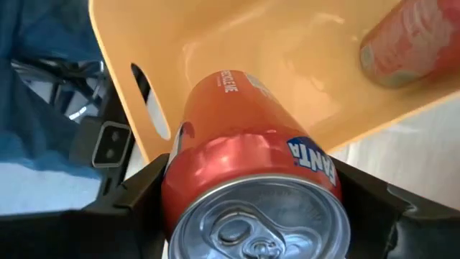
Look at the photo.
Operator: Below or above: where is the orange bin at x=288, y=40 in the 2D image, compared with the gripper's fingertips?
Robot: Above
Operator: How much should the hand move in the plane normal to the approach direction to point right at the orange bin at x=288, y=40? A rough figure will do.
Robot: Right 5 centimetres, up 6 centimetres
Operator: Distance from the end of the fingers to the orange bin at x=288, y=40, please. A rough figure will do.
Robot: Approximately 18 centimetres
